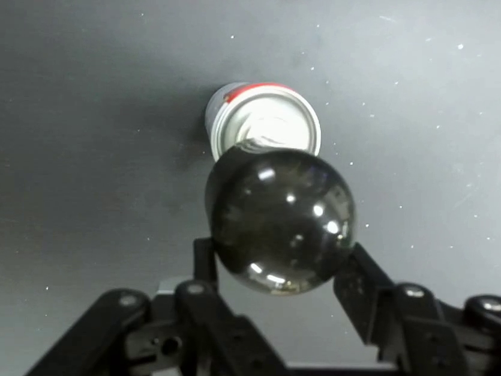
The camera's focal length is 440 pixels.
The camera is 354 mm above the table.
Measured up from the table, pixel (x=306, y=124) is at 142 mm.
